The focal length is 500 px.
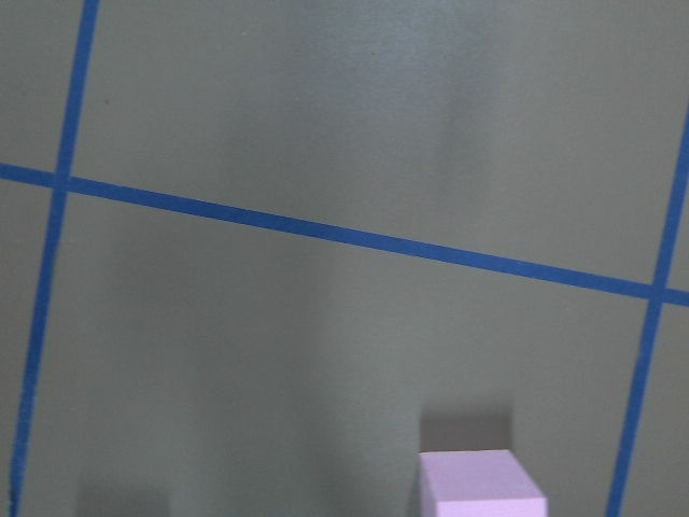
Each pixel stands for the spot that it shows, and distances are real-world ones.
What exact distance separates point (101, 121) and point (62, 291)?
0.115 metres

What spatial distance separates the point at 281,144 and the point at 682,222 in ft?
0.896

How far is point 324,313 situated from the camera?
13.08 inches

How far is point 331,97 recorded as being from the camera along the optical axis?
1.067 feet

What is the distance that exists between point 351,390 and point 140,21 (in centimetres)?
27.9

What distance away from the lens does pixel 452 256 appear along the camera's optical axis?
332 mm

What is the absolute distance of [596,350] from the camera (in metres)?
0.336

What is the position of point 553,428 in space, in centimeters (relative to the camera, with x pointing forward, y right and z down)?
(33.8, 14.3, 11.7)

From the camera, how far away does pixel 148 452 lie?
1.098ft

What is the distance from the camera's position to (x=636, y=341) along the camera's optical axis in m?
0.336

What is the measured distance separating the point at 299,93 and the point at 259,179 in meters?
0.062

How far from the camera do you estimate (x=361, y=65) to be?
324 mm

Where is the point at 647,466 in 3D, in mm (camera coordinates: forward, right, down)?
(341, 209, 145)

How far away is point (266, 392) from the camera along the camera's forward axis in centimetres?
33.4

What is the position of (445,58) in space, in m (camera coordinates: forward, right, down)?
(0.325, 0.066, -0.130)

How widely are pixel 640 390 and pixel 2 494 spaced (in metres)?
0.439

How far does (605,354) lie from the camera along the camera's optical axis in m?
0.336

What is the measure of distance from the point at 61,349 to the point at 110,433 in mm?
65
